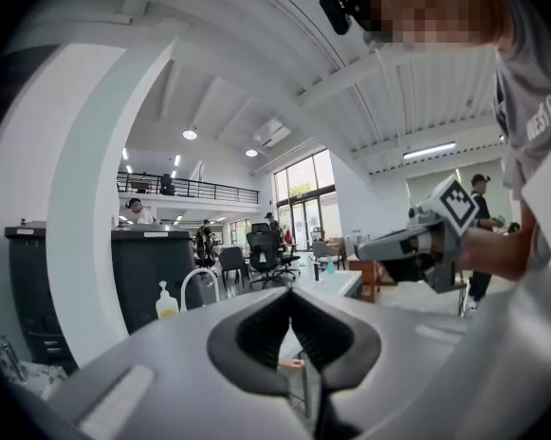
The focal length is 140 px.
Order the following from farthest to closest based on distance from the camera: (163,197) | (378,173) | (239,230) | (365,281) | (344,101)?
(239,230) → (163,197) → (378,173) → (365,281) → (344,101)

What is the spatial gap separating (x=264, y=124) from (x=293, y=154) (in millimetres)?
1848

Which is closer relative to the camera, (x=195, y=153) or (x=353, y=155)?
(x=353, y=155)

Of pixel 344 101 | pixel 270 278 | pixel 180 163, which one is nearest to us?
pixel 344 101

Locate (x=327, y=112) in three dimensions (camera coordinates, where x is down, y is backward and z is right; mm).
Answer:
(-1579, -1701, 741)

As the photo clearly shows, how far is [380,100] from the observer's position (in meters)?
1.330

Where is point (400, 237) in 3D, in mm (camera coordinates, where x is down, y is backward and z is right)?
(25, -155, 171)

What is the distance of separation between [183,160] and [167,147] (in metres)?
0.949

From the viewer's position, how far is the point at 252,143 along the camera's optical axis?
6342 mm

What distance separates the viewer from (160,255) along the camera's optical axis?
2.333 feet

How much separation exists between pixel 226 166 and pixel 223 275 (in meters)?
5.745

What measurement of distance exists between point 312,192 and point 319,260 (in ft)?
13.206

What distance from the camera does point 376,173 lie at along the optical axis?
392.5cm

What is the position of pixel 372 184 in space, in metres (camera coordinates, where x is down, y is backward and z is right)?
(-1.172, -4.040, 3.176)

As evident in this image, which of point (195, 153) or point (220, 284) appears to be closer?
point (220, 284)

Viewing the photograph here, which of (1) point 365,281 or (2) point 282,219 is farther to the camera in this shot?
(2) point 282,219

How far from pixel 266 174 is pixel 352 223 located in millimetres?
5047

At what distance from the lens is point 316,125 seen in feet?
5.669

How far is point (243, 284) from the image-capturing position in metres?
2.804

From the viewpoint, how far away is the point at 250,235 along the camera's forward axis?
2.559 metres

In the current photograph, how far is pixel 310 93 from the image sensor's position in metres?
1.326

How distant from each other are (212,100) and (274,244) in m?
4.839

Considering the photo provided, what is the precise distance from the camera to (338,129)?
2.081 m
